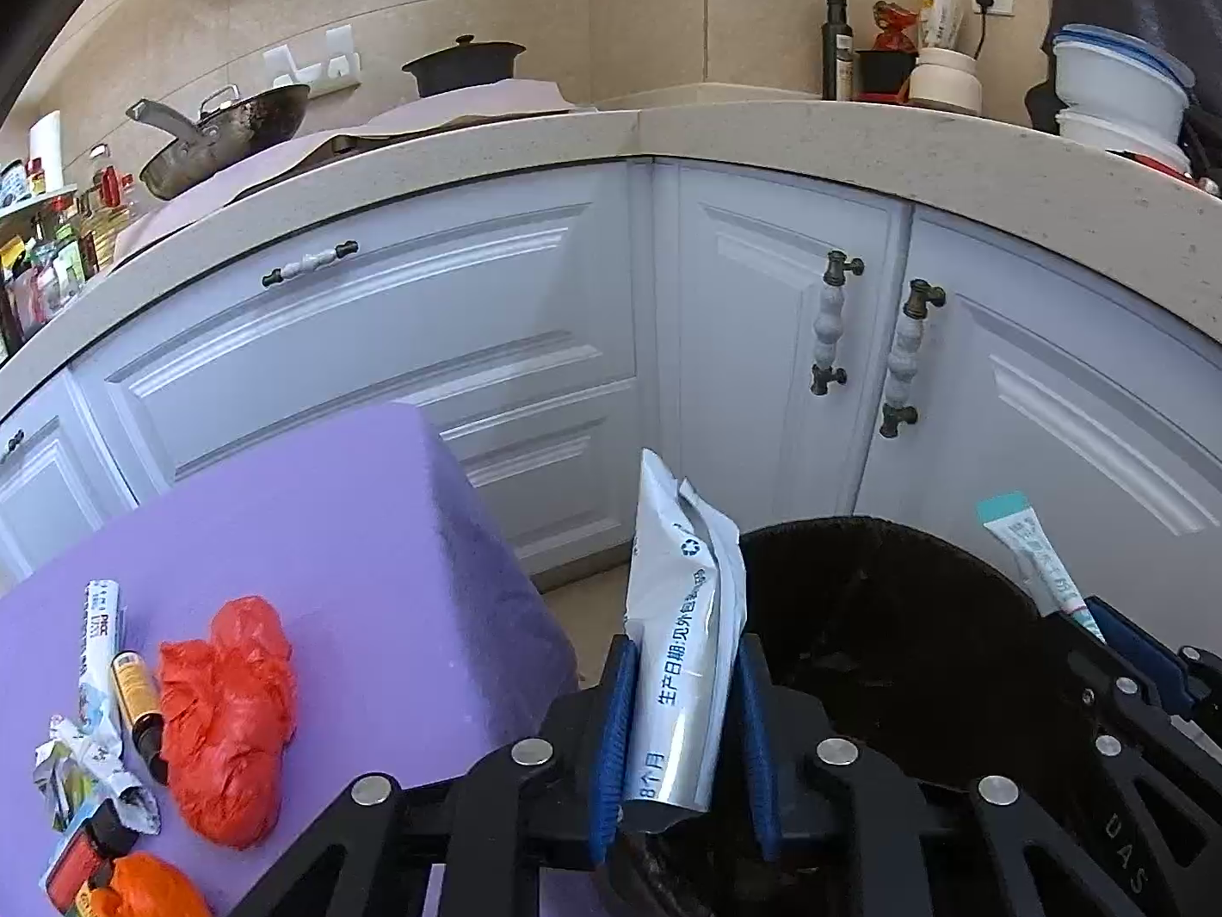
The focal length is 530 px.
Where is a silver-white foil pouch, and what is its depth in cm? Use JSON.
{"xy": [681, 620], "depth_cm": 11.9}
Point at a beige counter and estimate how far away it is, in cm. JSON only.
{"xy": [772, 146], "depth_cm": 33.8}
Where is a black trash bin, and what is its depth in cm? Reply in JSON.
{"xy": [901, 654], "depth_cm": 35.7}
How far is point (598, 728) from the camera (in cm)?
8.5
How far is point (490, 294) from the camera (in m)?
0.566
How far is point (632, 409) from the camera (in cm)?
77.2
